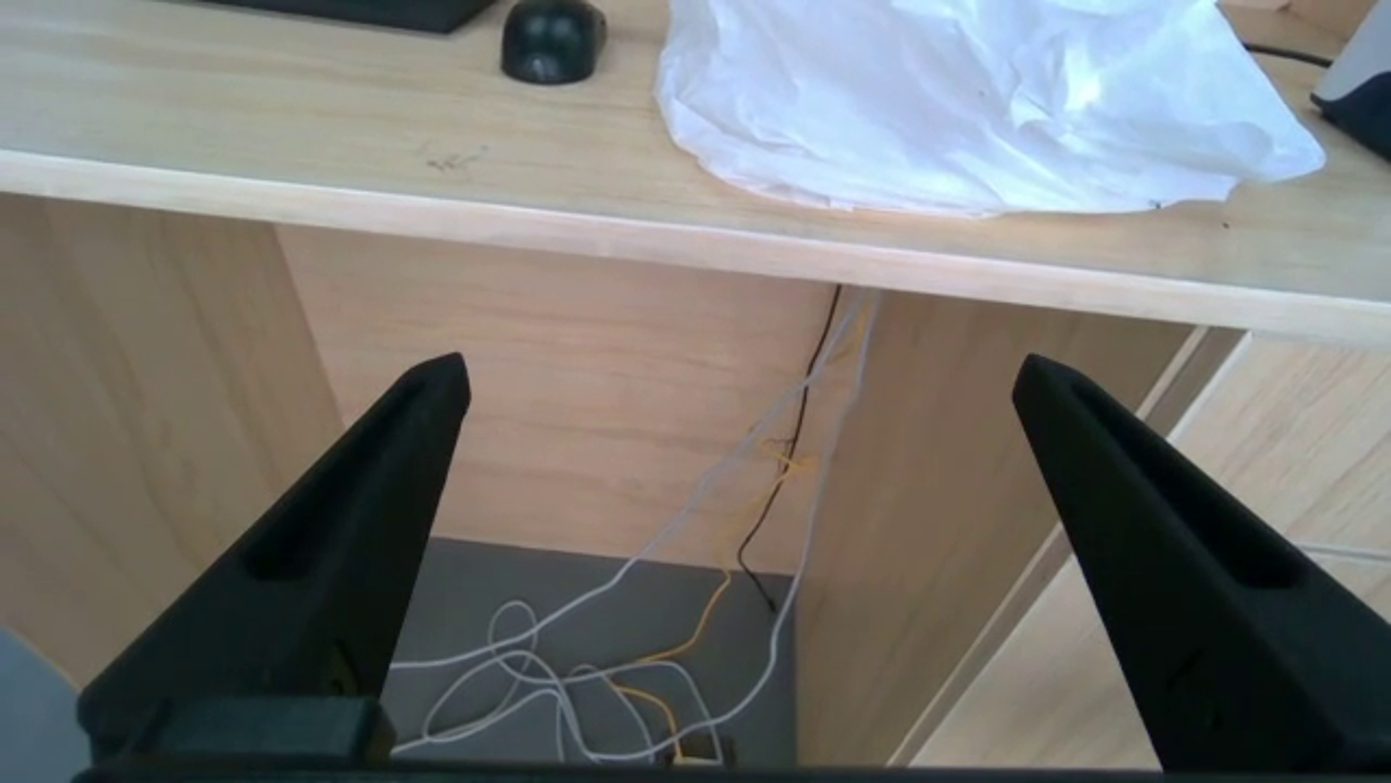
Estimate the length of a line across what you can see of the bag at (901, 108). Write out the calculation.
Physical size ≈ 23.4 cm
Edge pixels: (661, 108), (1289, 108)
Apparent size = 1289 − 661 = 628 px
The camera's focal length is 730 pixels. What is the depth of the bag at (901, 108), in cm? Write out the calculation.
Distance from the camera = focal length × physical size ÷ apparent size = 730 × 23.4 ÷ 628 = 27.2 cm
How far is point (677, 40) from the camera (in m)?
0.365
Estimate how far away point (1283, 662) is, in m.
0.073
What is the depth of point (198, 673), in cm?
6.9
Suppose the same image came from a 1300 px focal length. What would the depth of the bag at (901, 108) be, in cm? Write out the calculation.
Distance from the camera = focal length × physical size ÷ apparent size = 1300 × 23.4 ÷ 628 = 48.4 cm
